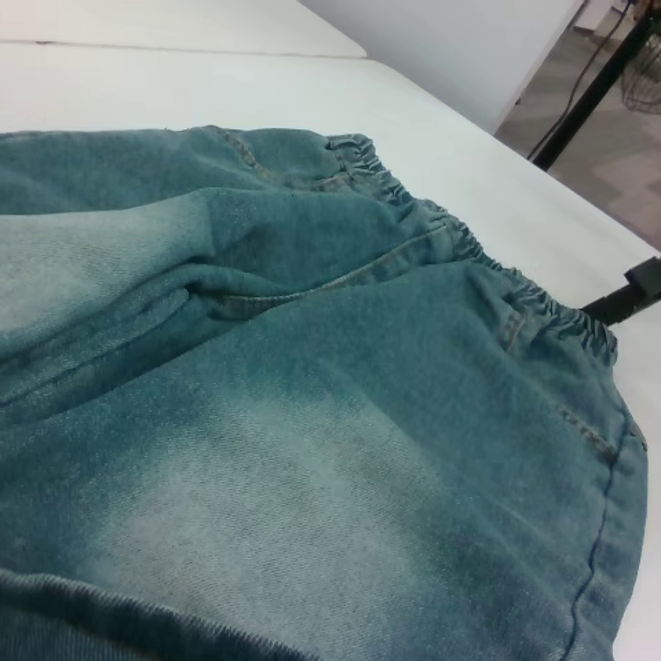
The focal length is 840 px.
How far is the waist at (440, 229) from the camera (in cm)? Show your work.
True size ≈ 22.0 cm
Edge pixels: (329, 141), (611, 364)
Size in the image = √((611 − 329)² + (364 − 141)²) = 360 px
Distance from the camera = focal length × true size ÷ size in the image = 840 × 22.0 ÷ 360 = 51.3 cm
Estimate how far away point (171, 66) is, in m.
0.613
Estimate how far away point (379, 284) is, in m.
0.432
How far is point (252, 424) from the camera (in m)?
0.316
